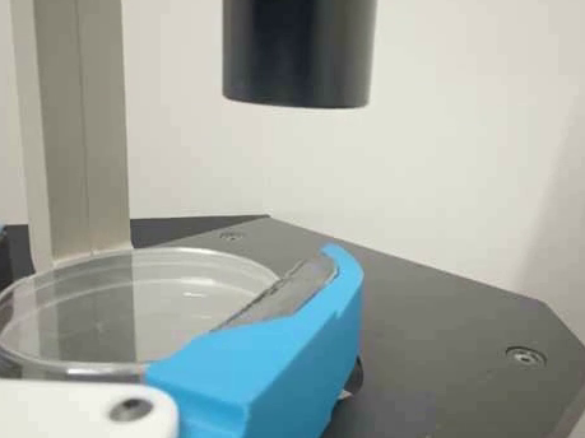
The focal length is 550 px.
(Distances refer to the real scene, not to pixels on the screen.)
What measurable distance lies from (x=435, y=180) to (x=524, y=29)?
0.109m

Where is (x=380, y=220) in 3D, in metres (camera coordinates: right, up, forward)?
(0.066, -0.001, 0.415)

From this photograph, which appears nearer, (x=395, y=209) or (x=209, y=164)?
(x=395, y=209)

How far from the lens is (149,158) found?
62.4cm

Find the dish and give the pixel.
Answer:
(119, 310)

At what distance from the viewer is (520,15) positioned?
0.980ft

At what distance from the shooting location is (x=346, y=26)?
14.2 centimetres

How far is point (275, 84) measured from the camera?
0.145 meters

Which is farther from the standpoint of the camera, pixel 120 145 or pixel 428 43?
pixel 428 43

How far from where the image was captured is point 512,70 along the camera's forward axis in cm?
30.9

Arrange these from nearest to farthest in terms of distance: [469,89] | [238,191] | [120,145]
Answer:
1. [120,145]
2. [469,89]
3. [238,191]

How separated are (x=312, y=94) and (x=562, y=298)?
0.239 meters

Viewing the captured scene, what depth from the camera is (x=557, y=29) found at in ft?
0.935

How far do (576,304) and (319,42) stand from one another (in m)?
0.241

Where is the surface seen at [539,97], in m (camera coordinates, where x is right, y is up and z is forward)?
(0.137, 0.068, 0.300)

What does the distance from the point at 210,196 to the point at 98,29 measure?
34.9 centimetres

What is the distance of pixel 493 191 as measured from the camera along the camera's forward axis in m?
0.336

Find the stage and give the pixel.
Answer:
(460, 348)

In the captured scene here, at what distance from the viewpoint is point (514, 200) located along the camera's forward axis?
0.328 m

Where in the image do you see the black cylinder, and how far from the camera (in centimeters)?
(302, 4), 13.8 centimeters
